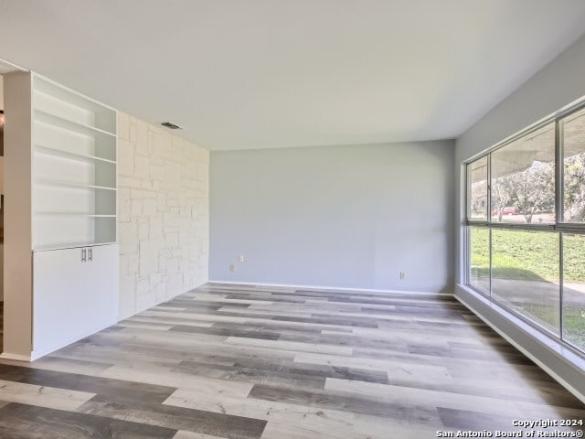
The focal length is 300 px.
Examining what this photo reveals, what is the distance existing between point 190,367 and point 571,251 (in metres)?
3.03

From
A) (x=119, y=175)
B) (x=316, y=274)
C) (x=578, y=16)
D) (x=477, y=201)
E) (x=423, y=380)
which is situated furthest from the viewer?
(x=316, y=274)

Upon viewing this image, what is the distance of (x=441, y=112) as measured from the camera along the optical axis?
130 inches

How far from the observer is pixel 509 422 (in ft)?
5.71

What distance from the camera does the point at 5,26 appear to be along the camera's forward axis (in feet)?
6.02

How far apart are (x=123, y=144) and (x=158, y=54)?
5.43 feet

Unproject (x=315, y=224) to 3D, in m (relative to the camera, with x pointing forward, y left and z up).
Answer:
(4.98, -0.39, -0.08)

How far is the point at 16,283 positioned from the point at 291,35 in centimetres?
294

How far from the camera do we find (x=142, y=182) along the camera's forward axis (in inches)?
145

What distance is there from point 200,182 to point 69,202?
2.25 meters

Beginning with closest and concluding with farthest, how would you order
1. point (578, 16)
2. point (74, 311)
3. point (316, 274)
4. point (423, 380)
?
1. point (578, 16)
2. point (423, 380)
3. point (74, 311)
4. point (316, 274)

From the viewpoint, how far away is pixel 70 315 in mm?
2771

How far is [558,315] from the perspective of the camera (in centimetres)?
237

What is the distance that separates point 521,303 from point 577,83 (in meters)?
2.01

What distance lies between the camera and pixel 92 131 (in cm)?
325

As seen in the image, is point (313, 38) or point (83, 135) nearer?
point (313, 38)

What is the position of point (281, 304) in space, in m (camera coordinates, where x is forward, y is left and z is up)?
(4.11, 0.16, -1.17)

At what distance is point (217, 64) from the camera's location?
2281 mm

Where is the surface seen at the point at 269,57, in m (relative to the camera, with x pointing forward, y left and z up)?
(2.17, 0.17, 1.19)

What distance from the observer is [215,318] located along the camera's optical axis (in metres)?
3.51

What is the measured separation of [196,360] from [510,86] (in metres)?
3.61

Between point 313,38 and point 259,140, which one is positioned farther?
point 259,140

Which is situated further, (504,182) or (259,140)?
(259,140)
